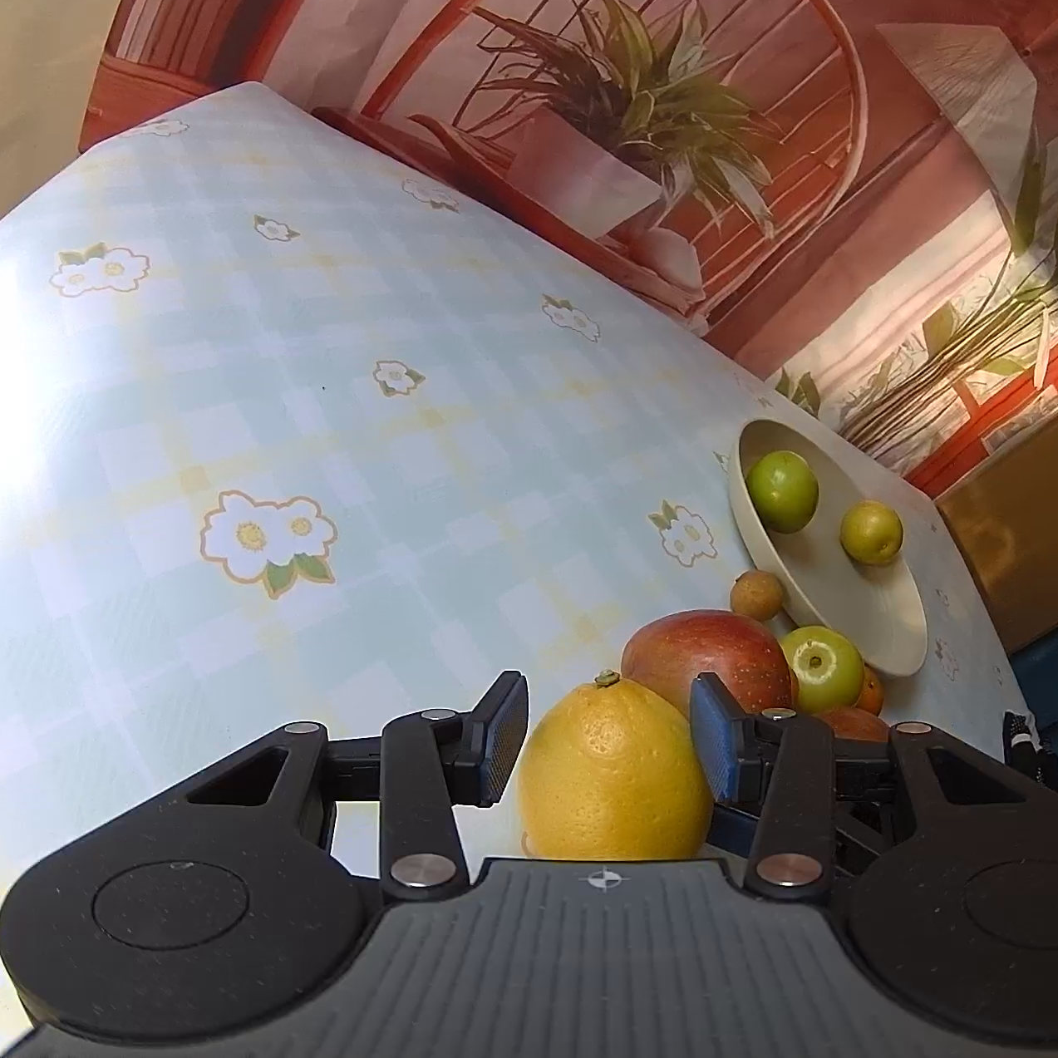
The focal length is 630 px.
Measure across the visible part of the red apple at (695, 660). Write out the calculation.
True span ≈ 5.9 cm
Edges: (621, 661), (786, 660)
Span in the image = √((786 - 621)² + (661 - 660)²) = 165 px
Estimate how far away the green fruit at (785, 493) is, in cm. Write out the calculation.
True span ≈ 4.9 cm
Edges: (766, 454), (803, 529)
Span in the image = √((803 - 766)² + (529 - 454)²) = 84 px
Distance from the camera = focal length · true span / span in the image = 630 · 4.9 / 84 = 36.8 cm
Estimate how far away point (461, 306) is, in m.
0.32
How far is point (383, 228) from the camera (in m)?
0.31
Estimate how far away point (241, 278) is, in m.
0.22
